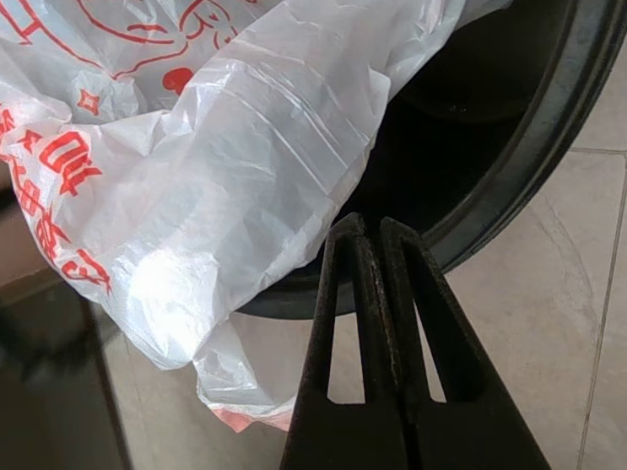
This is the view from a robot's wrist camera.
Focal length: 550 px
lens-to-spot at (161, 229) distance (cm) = 19.7
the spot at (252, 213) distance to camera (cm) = 20.1
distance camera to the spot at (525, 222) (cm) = 40.5
